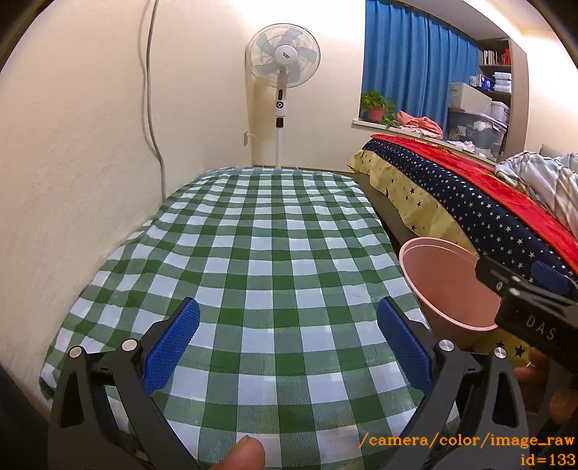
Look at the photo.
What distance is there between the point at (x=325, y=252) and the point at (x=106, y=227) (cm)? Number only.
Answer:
36.0
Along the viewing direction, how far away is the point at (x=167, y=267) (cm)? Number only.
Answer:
27.1
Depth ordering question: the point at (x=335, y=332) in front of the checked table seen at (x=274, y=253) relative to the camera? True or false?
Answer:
true
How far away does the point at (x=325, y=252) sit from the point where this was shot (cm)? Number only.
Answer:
34.1
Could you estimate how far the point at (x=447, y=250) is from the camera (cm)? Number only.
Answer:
40.7
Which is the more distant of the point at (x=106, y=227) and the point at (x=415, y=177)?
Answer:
point at (x=415, y=177)
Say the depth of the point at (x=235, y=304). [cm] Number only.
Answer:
24.6
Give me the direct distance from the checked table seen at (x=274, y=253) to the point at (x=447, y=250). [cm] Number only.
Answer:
38.4
